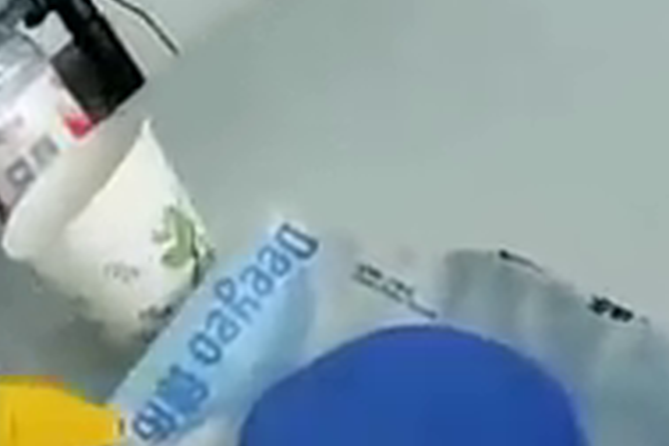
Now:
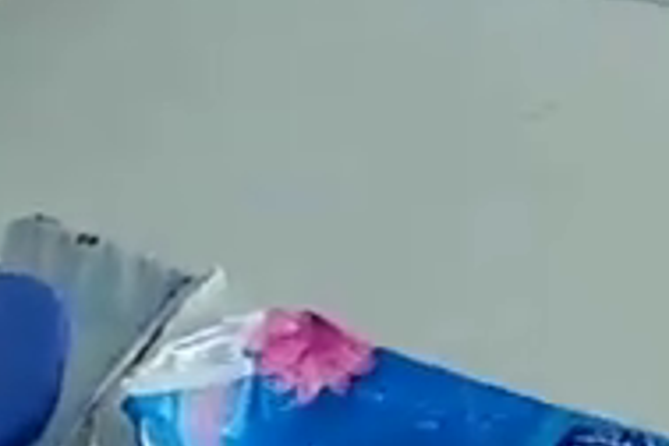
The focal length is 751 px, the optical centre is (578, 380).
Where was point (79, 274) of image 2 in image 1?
[598, 358]
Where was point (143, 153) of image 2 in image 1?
[630, 172]
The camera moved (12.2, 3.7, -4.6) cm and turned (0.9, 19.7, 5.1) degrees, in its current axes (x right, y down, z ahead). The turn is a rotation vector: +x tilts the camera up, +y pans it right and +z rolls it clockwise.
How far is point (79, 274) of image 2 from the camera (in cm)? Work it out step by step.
Match in image 1: (598, 358)
Lens distortion: too large to triangulate
Depth ≈ 22.7 cm
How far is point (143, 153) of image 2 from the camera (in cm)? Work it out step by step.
Match in image 1: (630, 172)
Lens distortion: too large to triangulate
Depth ≈ 28.4 cm
